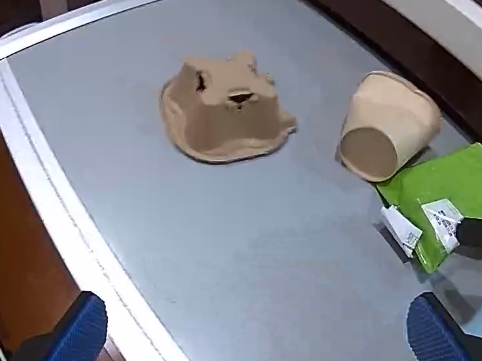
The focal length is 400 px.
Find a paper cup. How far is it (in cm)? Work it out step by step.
Pixel: (393, 118)
Opposite edges: (350, 105), (417, 153)
Span in the image = √((417 − 350)² + (153 − 105)²) = 82 px
Actual span ≈ 6.7 cm
Distance from the camera = focal length × actual span ÷ span in the image = 400 × 6.7 ÷ 82 = 32.7 cm
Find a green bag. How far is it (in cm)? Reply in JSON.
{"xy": [457, 185], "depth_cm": 29.3}
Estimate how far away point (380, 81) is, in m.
0.329
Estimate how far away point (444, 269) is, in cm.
28.8
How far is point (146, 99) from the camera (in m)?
0.326
